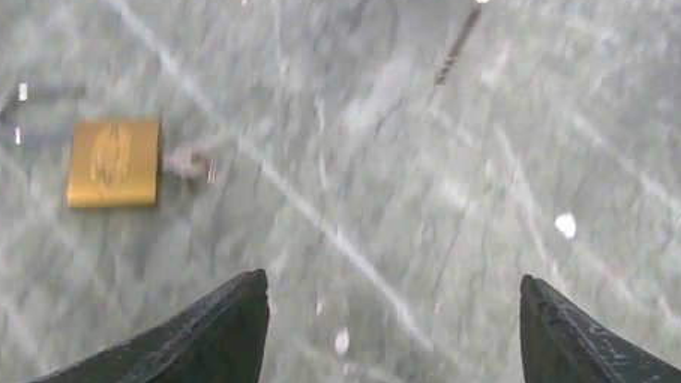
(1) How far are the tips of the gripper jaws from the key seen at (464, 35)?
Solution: 7.7 in
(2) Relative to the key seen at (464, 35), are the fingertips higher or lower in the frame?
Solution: lower
